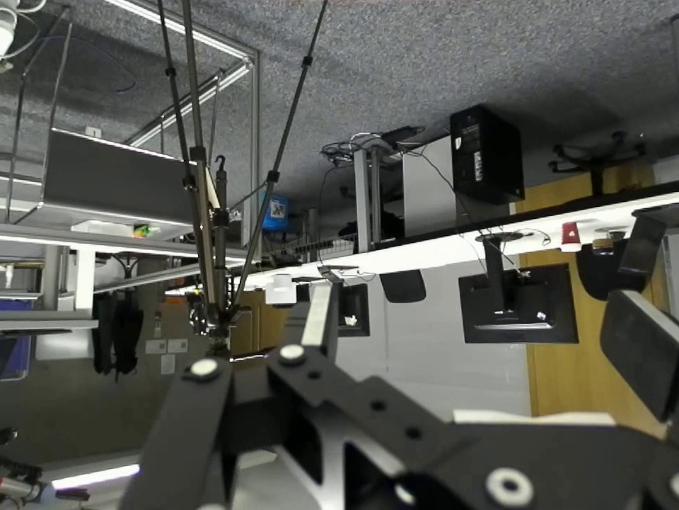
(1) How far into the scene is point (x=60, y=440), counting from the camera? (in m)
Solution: 6.26 metres
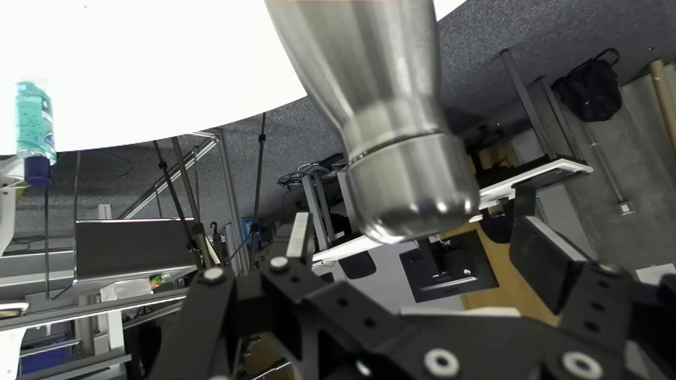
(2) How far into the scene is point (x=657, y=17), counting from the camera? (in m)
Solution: 2.11 metres
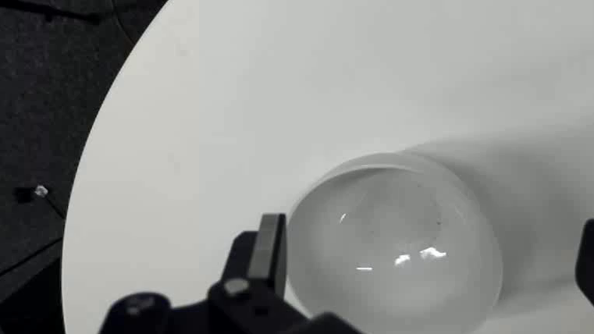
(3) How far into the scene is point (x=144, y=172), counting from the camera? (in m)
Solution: 0.50 metres
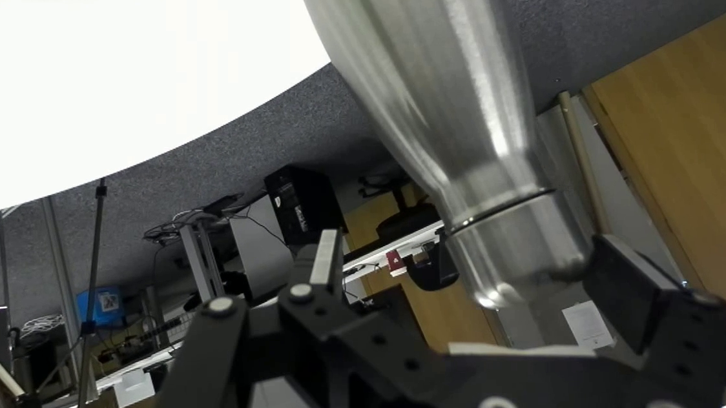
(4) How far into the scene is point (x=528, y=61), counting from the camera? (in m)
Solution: 2.47 metres
